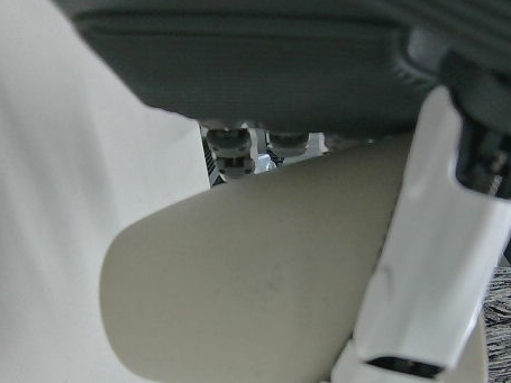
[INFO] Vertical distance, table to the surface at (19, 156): 0.0 in
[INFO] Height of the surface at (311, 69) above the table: 5.8 in
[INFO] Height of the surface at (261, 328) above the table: 5.1 in
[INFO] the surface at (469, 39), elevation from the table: 6.6 in
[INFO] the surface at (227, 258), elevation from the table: 4.8 in
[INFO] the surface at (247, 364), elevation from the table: 4.9 in
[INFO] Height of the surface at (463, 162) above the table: 6.6 in
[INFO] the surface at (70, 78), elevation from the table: 0.0 in
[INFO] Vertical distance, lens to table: 6.1 in
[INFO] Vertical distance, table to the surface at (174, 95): 4.8 in
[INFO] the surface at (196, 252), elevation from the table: 4.5 in
